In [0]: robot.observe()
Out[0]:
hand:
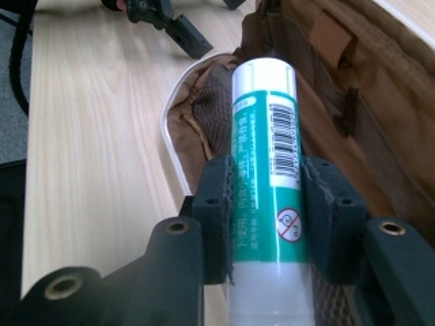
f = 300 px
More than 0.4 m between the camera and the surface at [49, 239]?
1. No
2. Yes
1.
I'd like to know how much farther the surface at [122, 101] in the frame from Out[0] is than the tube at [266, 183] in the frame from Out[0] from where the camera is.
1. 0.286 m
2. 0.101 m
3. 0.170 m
3.
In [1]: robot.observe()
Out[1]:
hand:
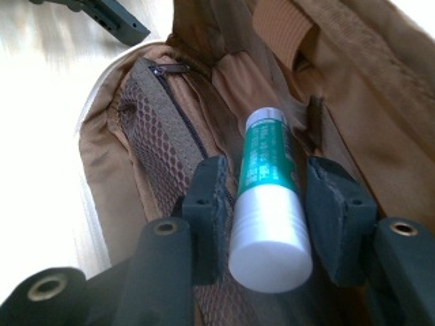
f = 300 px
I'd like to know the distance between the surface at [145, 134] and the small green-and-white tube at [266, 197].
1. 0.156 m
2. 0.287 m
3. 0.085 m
3.
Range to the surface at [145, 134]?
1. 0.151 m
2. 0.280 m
1.
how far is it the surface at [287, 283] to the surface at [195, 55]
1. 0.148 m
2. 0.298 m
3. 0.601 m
1.
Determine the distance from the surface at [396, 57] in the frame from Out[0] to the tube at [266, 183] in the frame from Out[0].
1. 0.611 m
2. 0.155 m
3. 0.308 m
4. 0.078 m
4.
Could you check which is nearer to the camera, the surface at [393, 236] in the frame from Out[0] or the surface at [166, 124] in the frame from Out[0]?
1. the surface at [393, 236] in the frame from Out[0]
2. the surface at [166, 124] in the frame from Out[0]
1.
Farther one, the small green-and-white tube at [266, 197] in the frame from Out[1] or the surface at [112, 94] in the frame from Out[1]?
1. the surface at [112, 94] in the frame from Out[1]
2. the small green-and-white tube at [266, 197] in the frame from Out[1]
1.
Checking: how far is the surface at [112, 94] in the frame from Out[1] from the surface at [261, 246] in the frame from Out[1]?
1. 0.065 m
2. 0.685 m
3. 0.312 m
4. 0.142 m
4.
